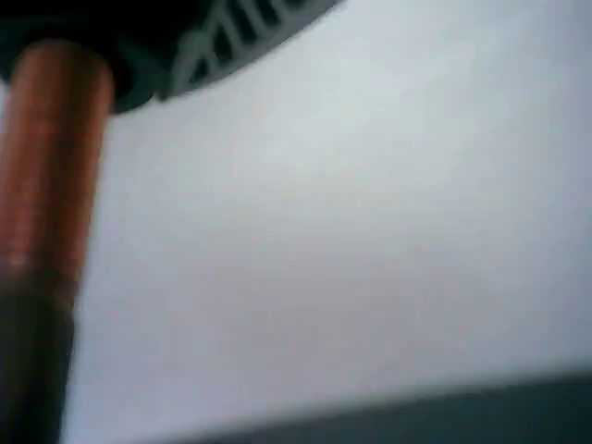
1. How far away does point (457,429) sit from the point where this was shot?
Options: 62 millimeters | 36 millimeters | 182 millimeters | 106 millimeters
182 millimeters
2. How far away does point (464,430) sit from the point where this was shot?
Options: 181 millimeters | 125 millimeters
181 millimeters
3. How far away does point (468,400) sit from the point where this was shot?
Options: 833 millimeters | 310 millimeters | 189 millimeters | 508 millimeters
189 millimeters
